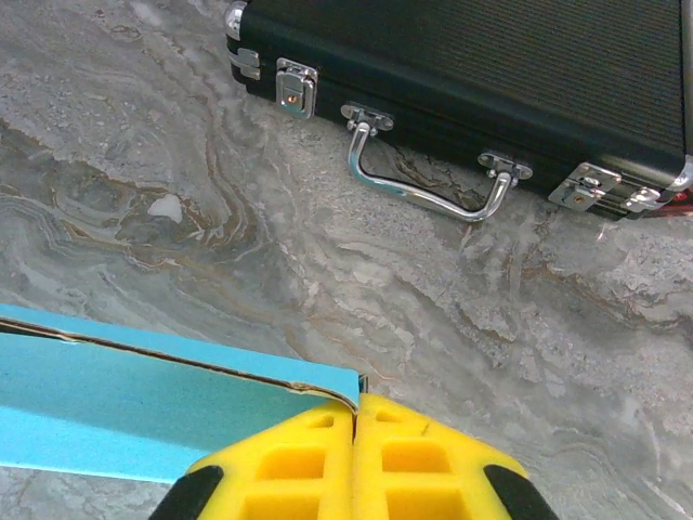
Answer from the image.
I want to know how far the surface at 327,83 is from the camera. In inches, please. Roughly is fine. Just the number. 10
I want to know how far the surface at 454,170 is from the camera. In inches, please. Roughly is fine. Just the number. 12
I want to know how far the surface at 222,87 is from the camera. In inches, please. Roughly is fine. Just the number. 12
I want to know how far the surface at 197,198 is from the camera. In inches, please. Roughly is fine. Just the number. 11
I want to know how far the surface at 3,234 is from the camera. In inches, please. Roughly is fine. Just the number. 10
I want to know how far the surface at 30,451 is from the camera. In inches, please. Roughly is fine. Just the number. 5
